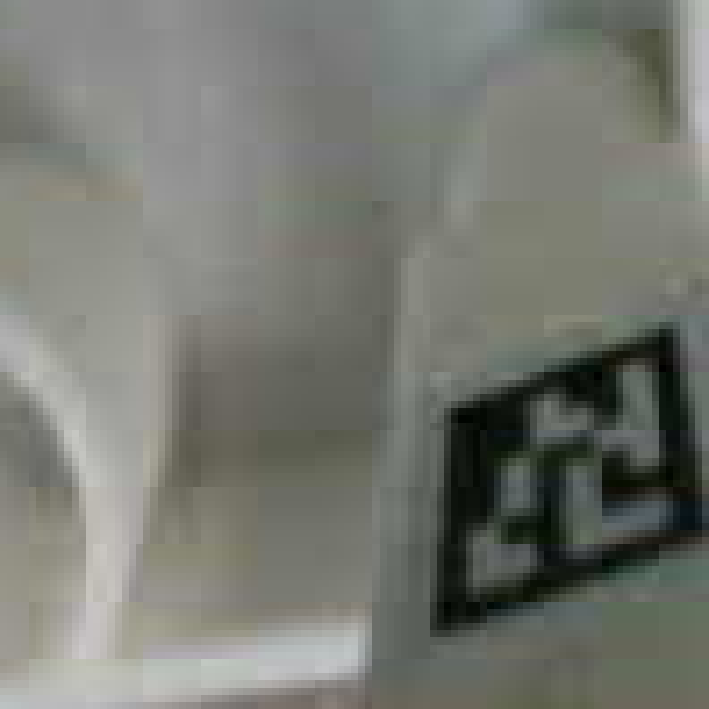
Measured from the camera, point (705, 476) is 0.08 m away.
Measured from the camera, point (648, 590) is 0.08 m away.
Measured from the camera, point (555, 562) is 0.08 m away.
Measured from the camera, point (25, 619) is 0.15 m away.
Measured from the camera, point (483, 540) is 0.09 m away.
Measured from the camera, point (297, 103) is 0.15 m away.
